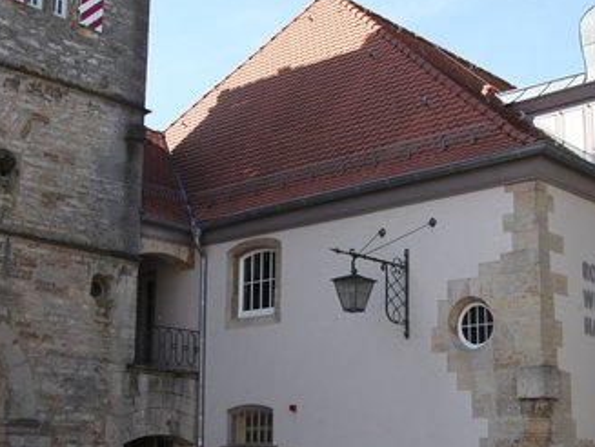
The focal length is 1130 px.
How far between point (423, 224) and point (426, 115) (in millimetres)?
2328

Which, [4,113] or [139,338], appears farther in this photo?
[139,338]

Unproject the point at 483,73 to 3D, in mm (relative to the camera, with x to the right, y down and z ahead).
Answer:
(4282, -3467, 26423)

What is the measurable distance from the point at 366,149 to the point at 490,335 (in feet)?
14.6

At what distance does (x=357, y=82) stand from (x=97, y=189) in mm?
5710

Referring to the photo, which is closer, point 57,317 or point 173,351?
point 57,317

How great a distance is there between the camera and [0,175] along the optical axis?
58.2 ft

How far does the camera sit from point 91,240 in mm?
18874

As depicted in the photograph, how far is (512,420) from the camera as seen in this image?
53.7ft

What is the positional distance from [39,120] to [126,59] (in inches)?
92.2

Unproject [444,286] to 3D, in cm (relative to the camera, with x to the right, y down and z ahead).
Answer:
(228, 98, 1761)

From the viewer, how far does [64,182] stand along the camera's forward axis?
18.6 metres

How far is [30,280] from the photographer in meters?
17.8

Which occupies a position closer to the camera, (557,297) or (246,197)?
(557,297)

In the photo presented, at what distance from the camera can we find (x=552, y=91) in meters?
21.7

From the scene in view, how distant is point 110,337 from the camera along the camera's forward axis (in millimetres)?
19005

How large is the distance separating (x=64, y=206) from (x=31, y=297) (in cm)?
168

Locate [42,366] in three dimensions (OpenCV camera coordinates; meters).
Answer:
(-4.07, 2.28, 17.83)

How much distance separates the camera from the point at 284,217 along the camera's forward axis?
66.5ft

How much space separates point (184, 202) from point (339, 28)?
4982mm

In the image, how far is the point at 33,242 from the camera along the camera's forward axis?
1796 centimetres
